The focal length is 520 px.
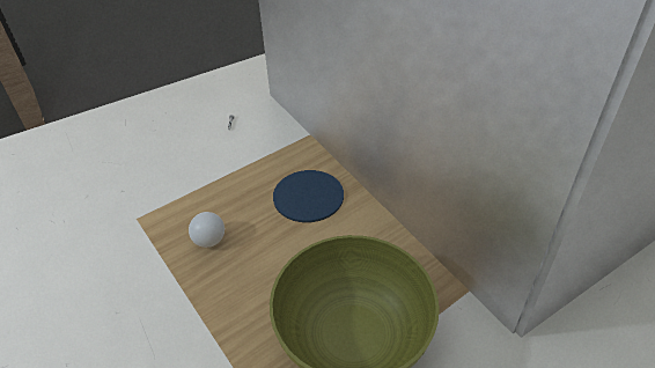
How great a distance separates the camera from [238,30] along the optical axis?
2.278 m

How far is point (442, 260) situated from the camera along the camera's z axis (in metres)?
0.565

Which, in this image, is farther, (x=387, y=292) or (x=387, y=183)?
(x=387, y=183)

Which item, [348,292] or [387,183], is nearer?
[348,292]

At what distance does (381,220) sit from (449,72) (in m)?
0.234

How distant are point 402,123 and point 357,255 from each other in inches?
5.59

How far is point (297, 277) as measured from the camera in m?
0.516

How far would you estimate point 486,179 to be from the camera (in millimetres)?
447

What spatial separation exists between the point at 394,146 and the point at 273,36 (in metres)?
0.269

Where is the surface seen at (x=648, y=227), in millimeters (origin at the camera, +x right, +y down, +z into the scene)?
(329, 44, 534)

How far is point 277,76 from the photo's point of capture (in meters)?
0.759

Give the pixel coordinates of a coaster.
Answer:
(308, 196)

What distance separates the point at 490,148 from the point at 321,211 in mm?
251

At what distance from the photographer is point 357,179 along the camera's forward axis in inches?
26.27

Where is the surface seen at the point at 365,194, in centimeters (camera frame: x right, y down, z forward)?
(4.7, 1.4, 64.8)

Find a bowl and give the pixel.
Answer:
(354, 310)

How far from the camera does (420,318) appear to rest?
489 millimetres

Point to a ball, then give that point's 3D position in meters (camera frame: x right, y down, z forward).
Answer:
(206, 229), at (-0.132, 0.050, 0.568)

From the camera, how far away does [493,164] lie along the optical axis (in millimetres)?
431
